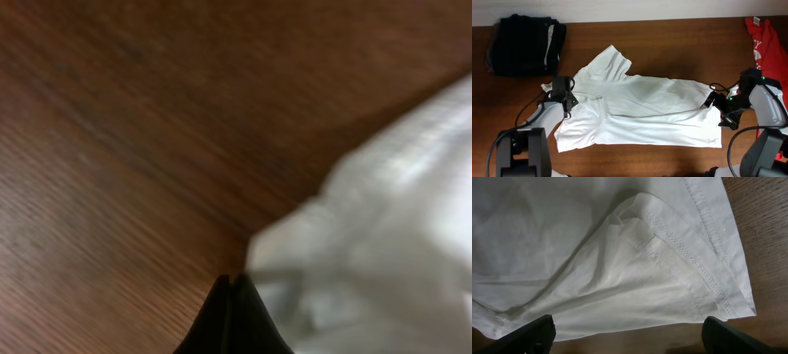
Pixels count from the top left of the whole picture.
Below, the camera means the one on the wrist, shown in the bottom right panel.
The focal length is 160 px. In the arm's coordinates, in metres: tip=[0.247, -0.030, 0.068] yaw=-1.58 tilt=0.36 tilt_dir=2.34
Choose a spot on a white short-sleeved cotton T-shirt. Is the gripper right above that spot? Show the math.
White short-sleeved cotton T-shirt: pixel (595, 251)
Spot straight below the gripper: (650, 252)
Offset right in the picture ~ -0.057 m
Offset up in the picture ~ -0.009 m
Picture right, in the arm's axes = (cos(yaw), sin(yaw)) = (cos(-1.58), sin(-1.58)) = (-0.009, -1.000)
Picture up, in the arm's axes = (-sin(yaw), cos(yaw)) = (1.000, -0.009)
Move = offset right * picture right + offset up * picture up = -0.057 * (-0.009, -1.000) + (-0.009) * (1.000, -0.009) = (-0.008, 0.057) m
Goal = tip + move = (0.247, -0.030) + (-0.008, 0.057) = (0.239, 0.027) m
Distance to move = sqrt((-0.008)**2 + 0.057**2) = 0.058 m
Lined up (within 0.02 m)? 0.058 >= 0.02, so no
